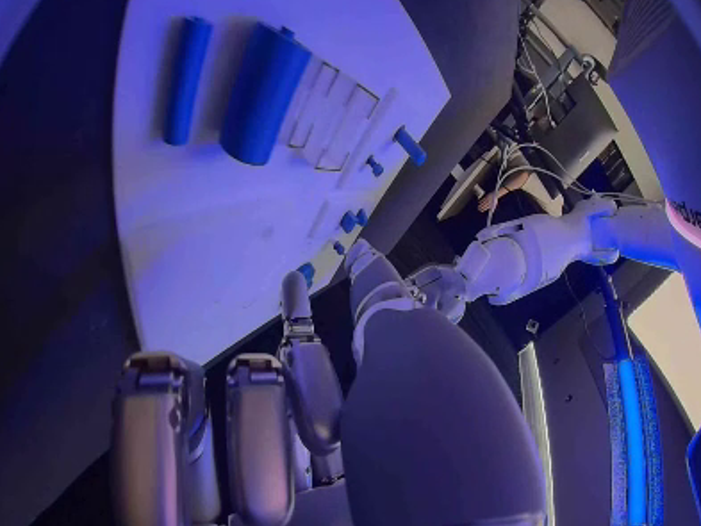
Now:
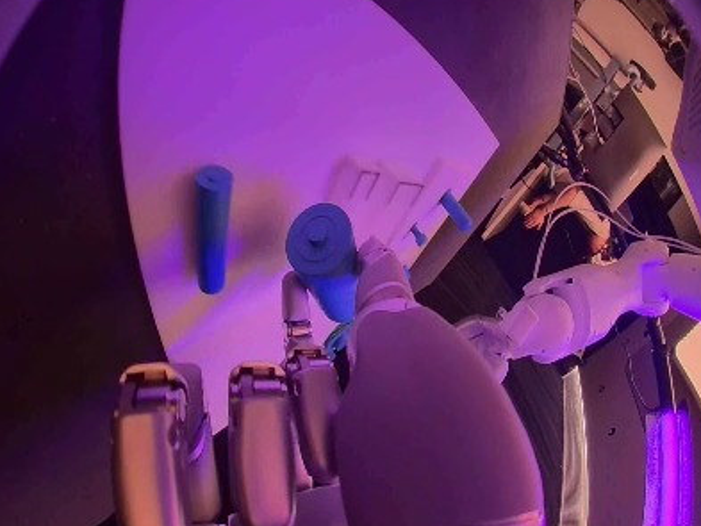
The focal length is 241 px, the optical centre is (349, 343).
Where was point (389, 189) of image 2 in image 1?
[347, 92]
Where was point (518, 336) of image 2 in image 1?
[472, 271]
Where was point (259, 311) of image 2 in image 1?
[219, 208]
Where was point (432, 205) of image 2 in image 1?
[388, 139]
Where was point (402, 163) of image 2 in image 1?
[359, 79]
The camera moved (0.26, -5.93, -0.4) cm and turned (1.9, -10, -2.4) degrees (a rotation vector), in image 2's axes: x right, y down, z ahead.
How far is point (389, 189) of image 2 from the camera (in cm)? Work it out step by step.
In image 1: (347, 92)
Lens distortion: too large to triangulate
Depth by eye ≈ 14.3 cm
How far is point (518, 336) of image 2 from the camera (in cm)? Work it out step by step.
In image 1: (472, 271)
Lens distortion: too large to triangulate
Depth by eye ≈ 32.5 cm
